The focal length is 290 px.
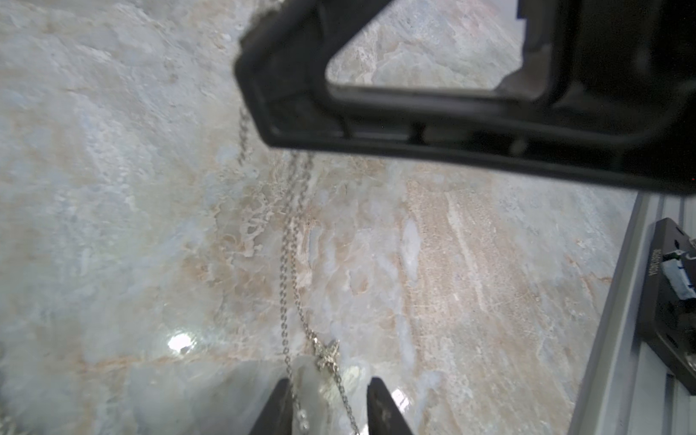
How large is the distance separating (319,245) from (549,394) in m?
0.147

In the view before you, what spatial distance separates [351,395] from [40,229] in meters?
0.130

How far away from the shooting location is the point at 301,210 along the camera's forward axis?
147 millimetres

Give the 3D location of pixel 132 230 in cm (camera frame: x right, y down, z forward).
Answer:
(-8.6, 0.5, 10.9)

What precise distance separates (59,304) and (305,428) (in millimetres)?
94

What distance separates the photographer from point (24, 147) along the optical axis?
0.106m

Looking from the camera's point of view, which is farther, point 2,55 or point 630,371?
point 630,371

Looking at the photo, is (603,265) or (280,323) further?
(603,265)

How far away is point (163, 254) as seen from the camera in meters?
0.110

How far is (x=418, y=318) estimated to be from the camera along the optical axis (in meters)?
0.147

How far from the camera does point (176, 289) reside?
106 millimetres

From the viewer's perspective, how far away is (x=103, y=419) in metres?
0.081

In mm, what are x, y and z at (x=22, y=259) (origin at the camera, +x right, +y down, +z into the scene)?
(-111, 13, 90)

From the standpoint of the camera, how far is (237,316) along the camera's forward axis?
0.111m

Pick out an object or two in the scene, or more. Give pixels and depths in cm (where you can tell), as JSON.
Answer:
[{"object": "star pendant", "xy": [326, 353], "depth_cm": 11.9}, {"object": "necklace", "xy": [289, 250]}]

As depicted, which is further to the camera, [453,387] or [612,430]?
[612,430]

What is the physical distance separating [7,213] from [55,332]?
4.6cm

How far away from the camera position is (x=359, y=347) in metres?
0.126
